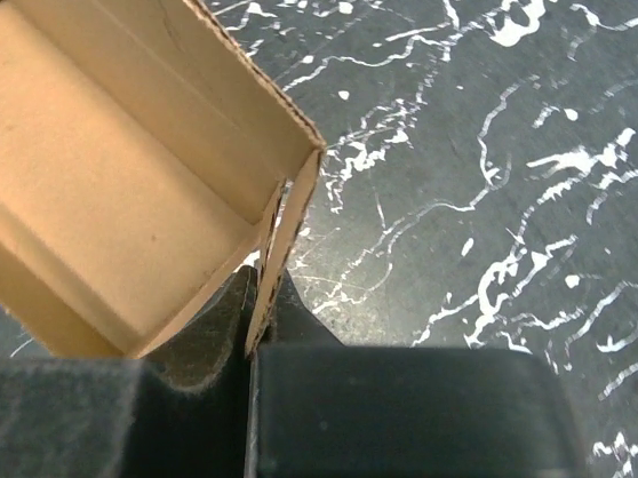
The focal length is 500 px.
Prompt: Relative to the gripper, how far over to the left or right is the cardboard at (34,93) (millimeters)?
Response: left: 113 mm

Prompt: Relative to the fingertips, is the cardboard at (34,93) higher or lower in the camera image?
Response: higher

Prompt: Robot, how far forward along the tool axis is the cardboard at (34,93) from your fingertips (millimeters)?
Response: roughly 119 mm

